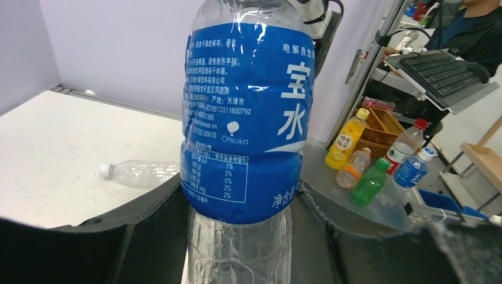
The estimated width of the small bottle at x=372, y=181 is 2 in.
Of the small bottle at x=372, y=181 and the Pocari Sweat bottle at x=250, y=68, the more distant from the viewpoint is the small bottle.
